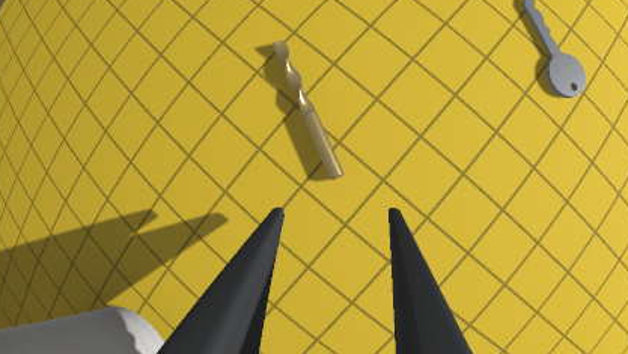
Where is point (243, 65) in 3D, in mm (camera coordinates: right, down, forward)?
(-33, -49, 152)

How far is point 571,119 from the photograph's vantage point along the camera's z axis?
0.131m

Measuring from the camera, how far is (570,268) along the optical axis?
130 millimetres

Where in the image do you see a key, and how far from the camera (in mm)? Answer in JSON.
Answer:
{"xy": [559, 62], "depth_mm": 129}

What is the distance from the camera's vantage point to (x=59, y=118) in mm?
168

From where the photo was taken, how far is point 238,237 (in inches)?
5.95

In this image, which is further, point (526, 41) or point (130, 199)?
point (130, 199)

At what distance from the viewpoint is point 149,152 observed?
158 millimetres

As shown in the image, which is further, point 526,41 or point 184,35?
point 184,35

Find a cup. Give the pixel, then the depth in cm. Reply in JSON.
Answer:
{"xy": [57, 348], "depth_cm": 9.6}

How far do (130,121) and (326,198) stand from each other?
0.104 meters

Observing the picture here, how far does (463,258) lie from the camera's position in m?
0.138

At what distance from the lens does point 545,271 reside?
0.132 meters

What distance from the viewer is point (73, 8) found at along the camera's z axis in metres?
0.170

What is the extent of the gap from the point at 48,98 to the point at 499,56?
24.5 cm

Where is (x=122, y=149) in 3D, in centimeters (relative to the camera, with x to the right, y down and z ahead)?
(-9.6, -1.3, 16.0)

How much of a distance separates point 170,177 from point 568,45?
20.0 cm
